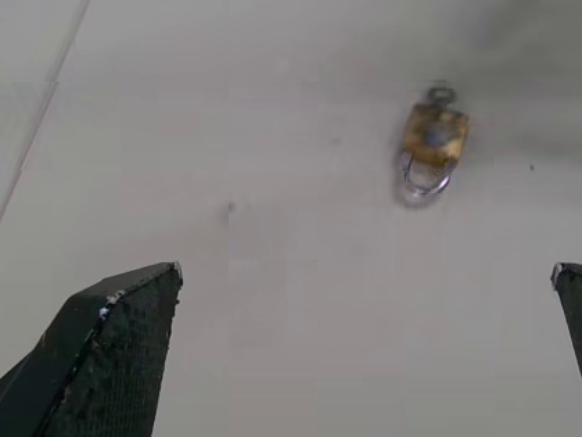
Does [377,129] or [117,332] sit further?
[377,129]

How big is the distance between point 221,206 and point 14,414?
0.154 meters

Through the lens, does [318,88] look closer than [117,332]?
No

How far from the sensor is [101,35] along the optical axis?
0.264m

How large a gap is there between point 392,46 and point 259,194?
92 mm

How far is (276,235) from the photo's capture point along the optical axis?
0.201 meters

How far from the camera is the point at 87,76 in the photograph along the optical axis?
252 mm

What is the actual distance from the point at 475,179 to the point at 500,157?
1.5 cm

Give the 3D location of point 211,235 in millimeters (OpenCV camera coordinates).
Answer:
(-29, 6, 203)

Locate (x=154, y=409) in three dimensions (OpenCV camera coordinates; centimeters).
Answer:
(-2.2, 3.1, 8.7)

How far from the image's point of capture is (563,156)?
0.206 metres

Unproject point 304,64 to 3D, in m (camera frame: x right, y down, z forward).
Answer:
(0.006, -0.067, 0.241)

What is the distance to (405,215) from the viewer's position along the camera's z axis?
7.92 inches

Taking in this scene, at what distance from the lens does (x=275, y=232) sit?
202 mm

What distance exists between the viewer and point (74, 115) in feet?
0.793

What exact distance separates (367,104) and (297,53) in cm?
4.2

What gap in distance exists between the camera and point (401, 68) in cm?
23.4

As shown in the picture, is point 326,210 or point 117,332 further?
point 326,210

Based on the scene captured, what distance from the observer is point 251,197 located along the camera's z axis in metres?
0.211

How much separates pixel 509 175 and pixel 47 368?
0.182 m
